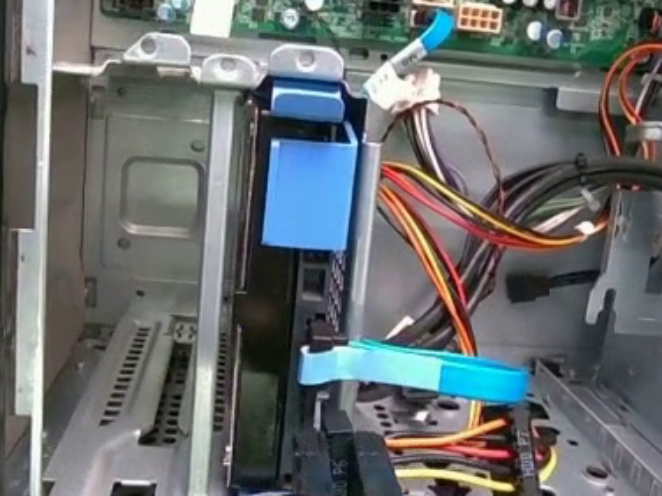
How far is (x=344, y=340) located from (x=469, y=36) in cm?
18.0

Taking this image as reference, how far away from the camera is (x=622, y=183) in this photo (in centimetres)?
27.6

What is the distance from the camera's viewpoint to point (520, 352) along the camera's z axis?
357mm

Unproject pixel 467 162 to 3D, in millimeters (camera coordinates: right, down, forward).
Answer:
(63, -40, 325)

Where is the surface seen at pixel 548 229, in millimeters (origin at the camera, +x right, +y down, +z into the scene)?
(91, -8, 297)

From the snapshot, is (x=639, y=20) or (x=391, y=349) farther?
(x=639, y=20)

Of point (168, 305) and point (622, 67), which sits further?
point (168, 305)

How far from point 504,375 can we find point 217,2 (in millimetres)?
149

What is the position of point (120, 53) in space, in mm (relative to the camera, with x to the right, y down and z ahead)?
(-90, -83, 289)

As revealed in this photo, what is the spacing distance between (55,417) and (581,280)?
0.792ft

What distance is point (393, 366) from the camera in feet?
0.562

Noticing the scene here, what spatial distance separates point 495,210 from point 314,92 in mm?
151

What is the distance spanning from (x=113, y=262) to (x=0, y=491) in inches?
6.59

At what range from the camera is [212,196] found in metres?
0.166

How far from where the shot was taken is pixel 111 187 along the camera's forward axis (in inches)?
12.17

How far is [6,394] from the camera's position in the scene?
15.5 centimetres

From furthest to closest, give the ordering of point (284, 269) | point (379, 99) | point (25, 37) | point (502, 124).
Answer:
point (502, 124) → point (379, 99) → point (284, 269) → point (25, 37)

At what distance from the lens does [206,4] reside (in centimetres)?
22.7

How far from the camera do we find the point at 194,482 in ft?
0.602

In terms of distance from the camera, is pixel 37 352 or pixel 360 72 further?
pixel 360 72

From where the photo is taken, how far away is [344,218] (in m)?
0.168

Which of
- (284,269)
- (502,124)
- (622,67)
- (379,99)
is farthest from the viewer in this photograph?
(502,124)

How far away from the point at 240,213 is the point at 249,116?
24 millimetres
